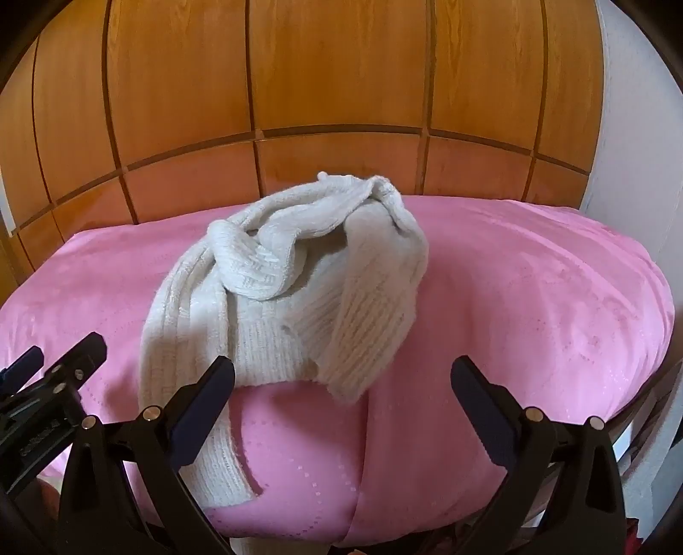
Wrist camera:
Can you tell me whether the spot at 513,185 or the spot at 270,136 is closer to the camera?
the spot at 270,136
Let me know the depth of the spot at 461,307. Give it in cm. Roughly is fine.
roughly 28 cm
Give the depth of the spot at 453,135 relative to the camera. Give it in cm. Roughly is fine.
roughly 55 cm
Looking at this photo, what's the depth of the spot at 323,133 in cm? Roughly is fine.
roughly 52 cm
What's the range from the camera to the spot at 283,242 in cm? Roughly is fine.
roughly 25 cm
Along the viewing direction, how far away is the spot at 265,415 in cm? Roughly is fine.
roughly 19 cm
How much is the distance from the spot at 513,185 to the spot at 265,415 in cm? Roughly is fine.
roughly 89 cm
